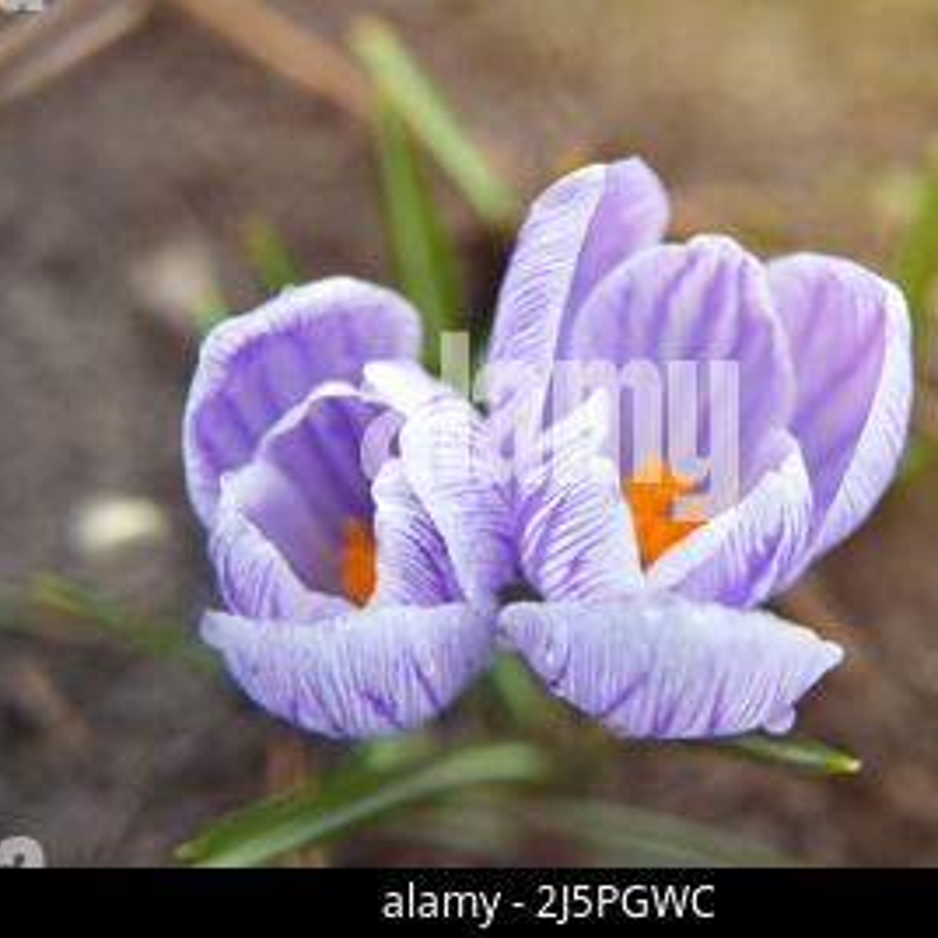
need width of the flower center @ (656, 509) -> 0.7 centimetres
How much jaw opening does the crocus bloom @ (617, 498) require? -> 4.0 centimetres
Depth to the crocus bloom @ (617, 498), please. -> 30.2 centimetres
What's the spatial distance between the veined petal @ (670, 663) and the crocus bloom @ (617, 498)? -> 1.7 centimetres
